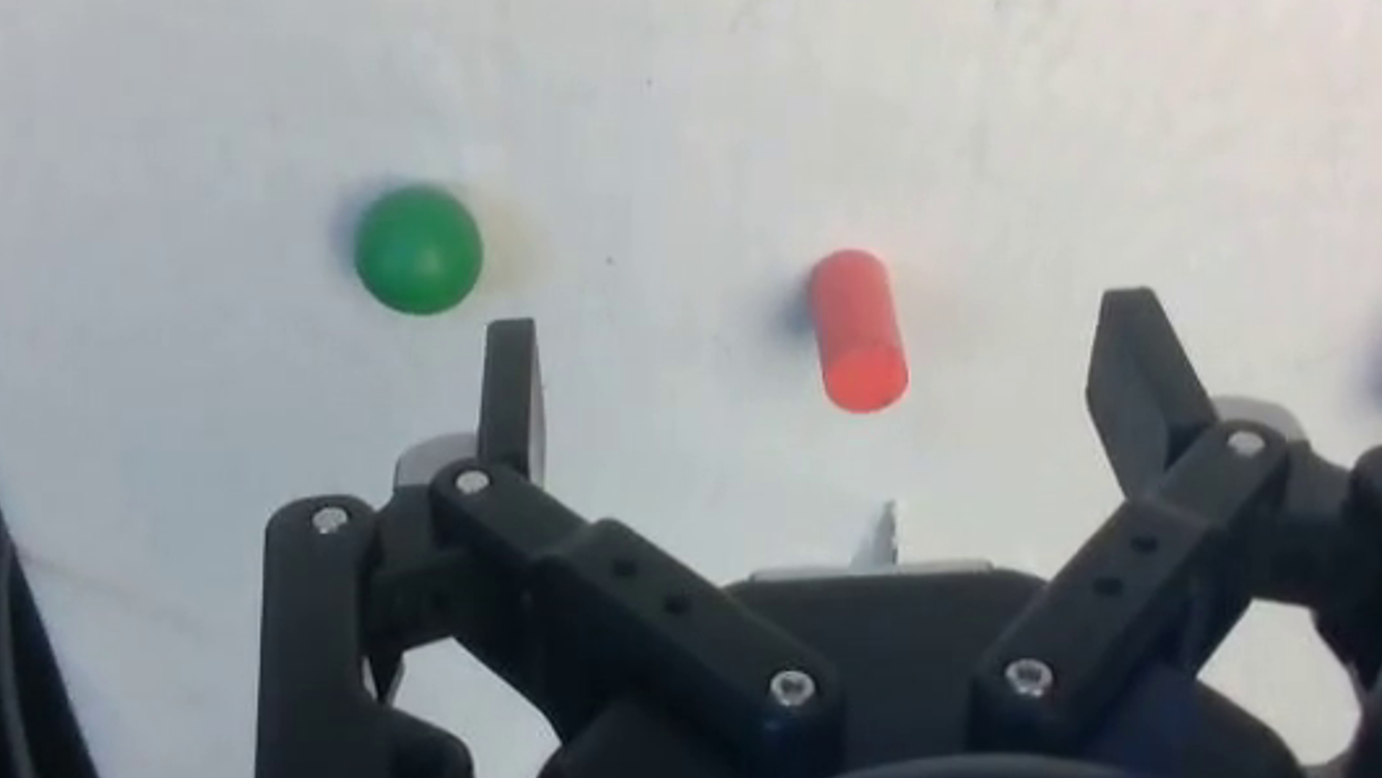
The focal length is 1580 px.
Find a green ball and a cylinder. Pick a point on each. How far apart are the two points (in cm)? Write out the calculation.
Green ball: pixel (420, 248), depth ≈ 53.2 cm
Cylinder: pixel (854, 331), depth ≈ 53.9 cm
Gap across the image ≈ 15.0 cm
Depth gap = 53.9 - 53.2 = 0.7 cm
Total distance = sqrt(gap across the image^2 + depth gap^2) = sqrt(15.0^2 + 0.7^2) = 15.0 cm
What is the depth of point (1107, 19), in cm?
51.2
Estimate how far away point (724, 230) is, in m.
0.570
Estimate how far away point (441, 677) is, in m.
0.745
